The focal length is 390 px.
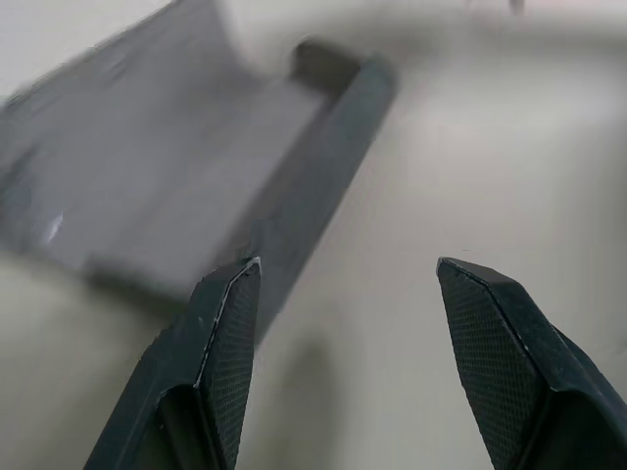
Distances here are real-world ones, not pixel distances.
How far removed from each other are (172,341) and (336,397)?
2.70 inches

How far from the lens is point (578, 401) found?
0.185 feet

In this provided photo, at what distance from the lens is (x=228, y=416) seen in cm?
6.9

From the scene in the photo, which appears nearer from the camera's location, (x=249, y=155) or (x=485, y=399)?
(x=485, y=399)

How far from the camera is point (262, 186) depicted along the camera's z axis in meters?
0.171

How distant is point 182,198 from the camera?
6.37 inches

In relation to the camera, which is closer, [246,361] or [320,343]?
[246,361]

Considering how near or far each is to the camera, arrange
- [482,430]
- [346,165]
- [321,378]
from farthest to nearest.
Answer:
[346,165] > [321,378] > [482,430]

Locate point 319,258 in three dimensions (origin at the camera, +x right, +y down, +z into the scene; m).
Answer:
(0.002, 0.008, 0.150)

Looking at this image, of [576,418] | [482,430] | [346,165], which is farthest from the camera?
[346,165]

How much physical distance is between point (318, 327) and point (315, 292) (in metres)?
0.014

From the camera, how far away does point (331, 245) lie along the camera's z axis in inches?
6.07

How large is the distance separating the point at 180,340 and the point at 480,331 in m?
0.057

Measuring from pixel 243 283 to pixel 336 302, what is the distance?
0.192 ft

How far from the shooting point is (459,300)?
9.0 centimetres

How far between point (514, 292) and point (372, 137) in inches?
5.31

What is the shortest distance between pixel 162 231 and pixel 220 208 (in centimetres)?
2.6

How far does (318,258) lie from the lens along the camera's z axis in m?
0.150

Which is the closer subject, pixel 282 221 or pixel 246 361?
pixel 246 361

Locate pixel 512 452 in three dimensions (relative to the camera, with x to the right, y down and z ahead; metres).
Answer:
(0.034, 0.037, 0.065)

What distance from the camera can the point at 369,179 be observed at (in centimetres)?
17.8

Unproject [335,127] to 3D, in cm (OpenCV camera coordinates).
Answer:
(0.9, -4.7, 16.7)

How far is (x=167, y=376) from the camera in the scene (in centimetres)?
5.9
